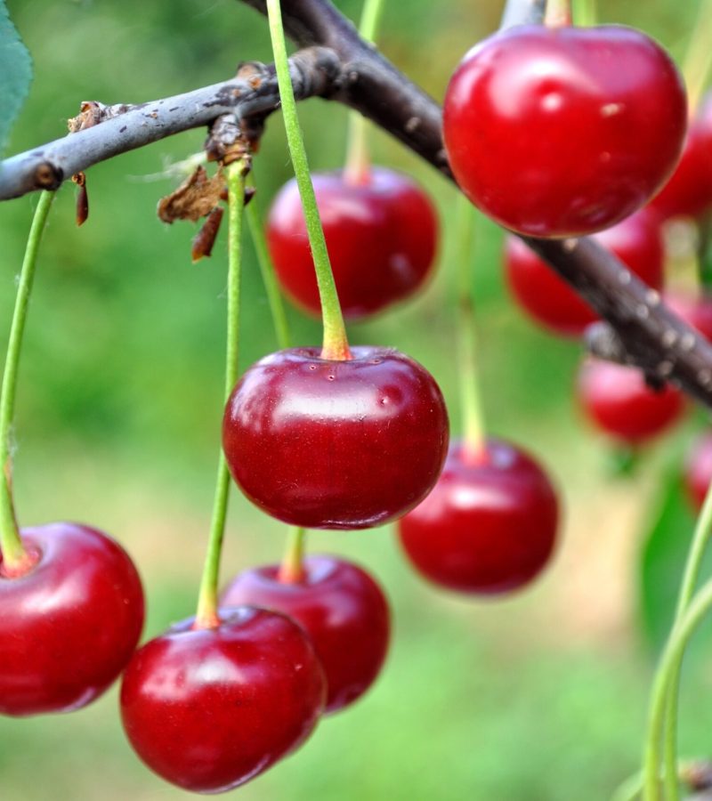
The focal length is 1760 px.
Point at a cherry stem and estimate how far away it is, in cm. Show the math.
Pixel: (232, 376)
Endpoints: (207, 626), (239, 159)
Apparent size = √((239 − 207)² + (626 − 159)²) = 468 px
Real size ≈ 4.5 cm
Depth = focal length × real size / apparent size = 1760 × 4.5 / 468 = 16.9 cm
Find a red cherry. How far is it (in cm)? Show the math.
Pixel: (564, 126)
Endpoints: (447, 146), (685, 105)
Apparent size = √((685 − 447)² + (146 − 105)²) = 242 px
Real size ≈ 2.1 cm
Depth = focal length × real size / apparent size = 1760 × 2.1 / 242 = 15.3 cm
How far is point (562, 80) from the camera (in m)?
0.151
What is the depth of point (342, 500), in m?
0.156
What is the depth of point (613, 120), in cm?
15.1
